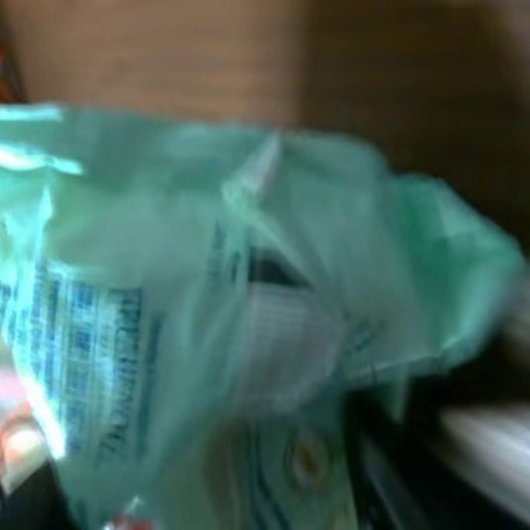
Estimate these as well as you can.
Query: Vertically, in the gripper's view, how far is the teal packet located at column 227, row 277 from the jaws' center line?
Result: up 0.042 m
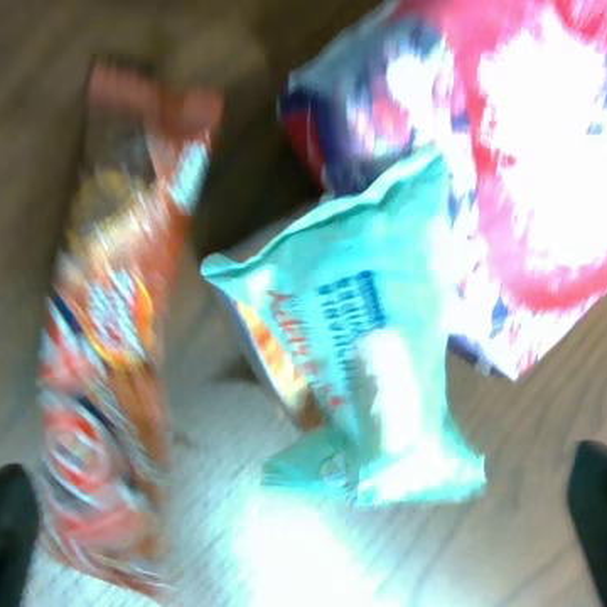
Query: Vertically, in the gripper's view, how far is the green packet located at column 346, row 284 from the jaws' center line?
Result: up 0.006 m
